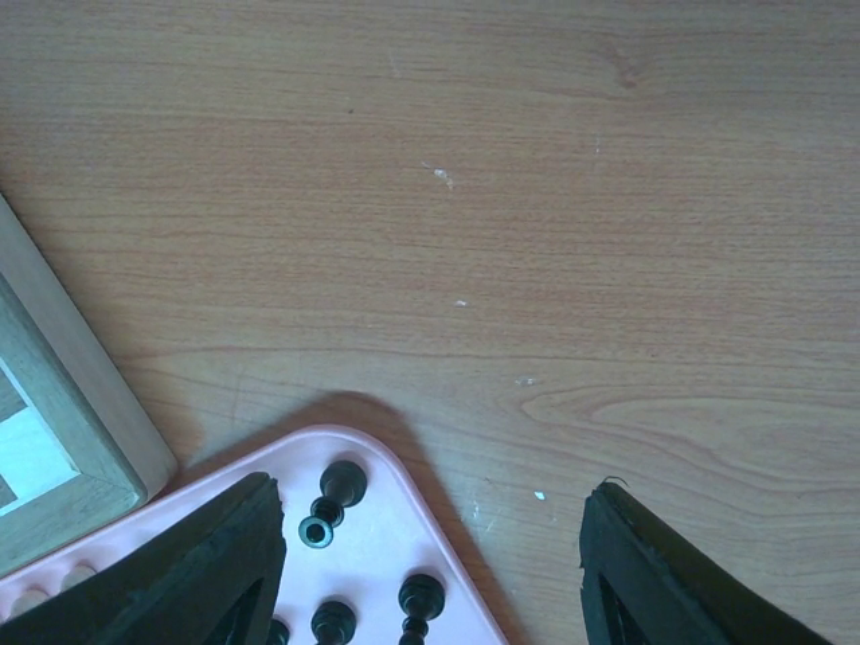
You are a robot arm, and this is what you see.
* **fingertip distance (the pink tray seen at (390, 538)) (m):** 0.137
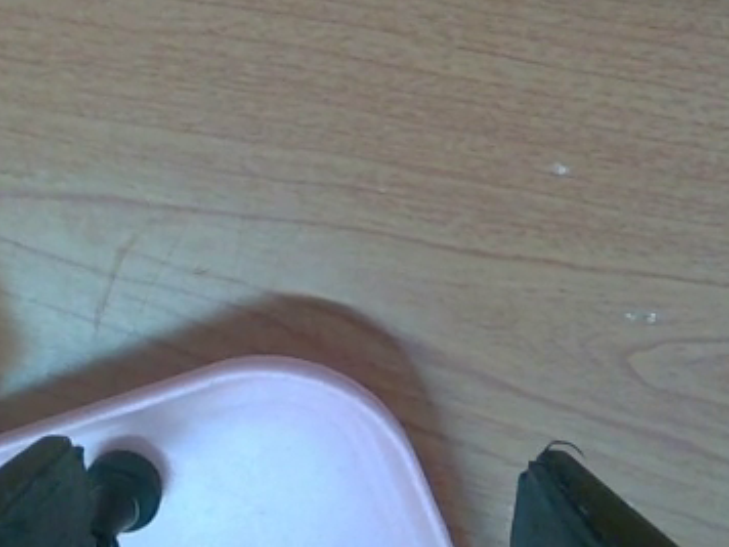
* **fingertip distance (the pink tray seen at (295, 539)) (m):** 0.109
